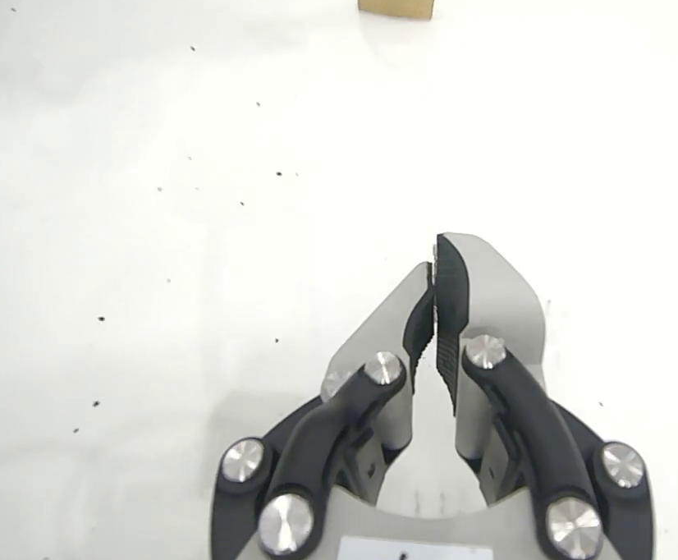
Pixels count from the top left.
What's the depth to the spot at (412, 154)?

19.2 cm

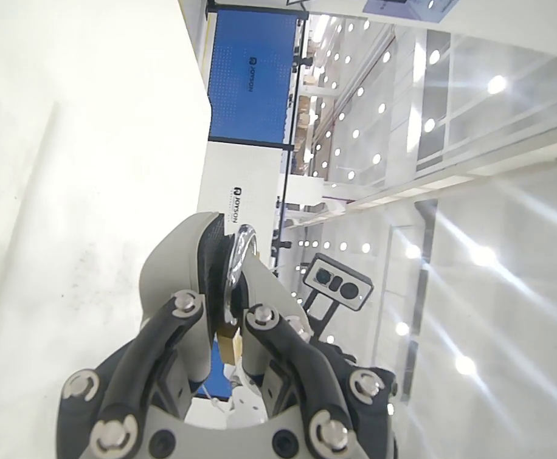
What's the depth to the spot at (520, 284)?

510.1 cm

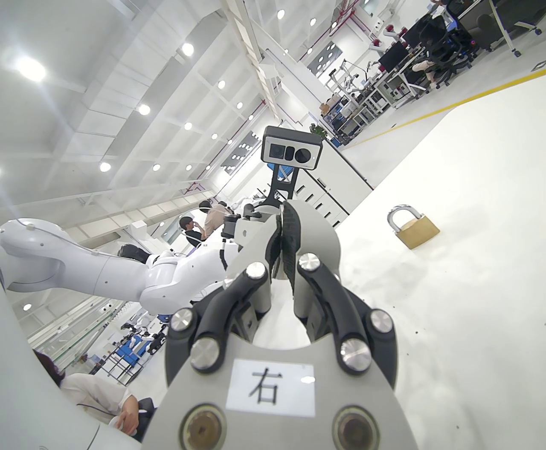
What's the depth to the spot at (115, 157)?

361.2 cm

